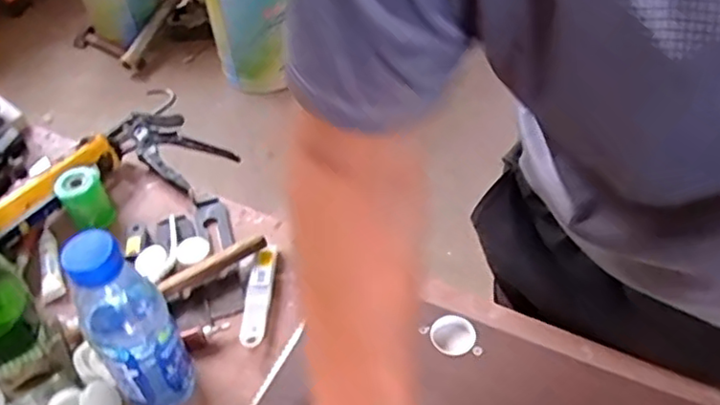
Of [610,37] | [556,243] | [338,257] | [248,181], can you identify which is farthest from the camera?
[248,181]

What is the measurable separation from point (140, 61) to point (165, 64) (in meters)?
0.108

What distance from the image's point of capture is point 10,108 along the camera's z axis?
0.899m

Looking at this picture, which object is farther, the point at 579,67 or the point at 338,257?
the point at 338,257

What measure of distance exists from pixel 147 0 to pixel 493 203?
2.155 metres

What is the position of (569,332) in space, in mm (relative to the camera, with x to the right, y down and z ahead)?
(202, 126, 622)

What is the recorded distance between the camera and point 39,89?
2.224 meters

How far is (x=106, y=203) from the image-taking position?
2.463 ft

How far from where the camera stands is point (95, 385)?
0.594 metres

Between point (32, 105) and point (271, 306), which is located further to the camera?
point (32, 105)

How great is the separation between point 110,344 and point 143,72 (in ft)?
6.726

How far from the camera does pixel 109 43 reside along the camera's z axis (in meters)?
2.592

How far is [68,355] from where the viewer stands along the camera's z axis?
2.048 feet

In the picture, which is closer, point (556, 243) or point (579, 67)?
point (579, 67)

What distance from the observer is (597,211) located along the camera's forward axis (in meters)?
0.402

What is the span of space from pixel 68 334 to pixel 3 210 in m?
0.181

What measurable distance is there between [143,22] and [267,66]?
1.871ft

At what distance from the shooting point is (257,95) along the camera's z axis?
2.205 meters

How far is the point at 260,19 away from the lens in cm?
211.0

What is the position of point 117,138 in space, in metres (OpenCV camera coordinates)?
(-0.314, -0.082, 0.830)

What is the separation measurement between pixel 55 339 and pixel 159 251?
5.41 inches

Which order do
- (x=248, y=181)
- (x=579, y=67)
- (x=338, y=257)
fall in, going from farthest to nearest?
(x=248, y=181), (x=338, y=257), (x=579, y=67)

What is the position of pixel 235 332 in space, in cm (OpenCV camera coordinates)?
(-12.6, 13.2, 65.1)
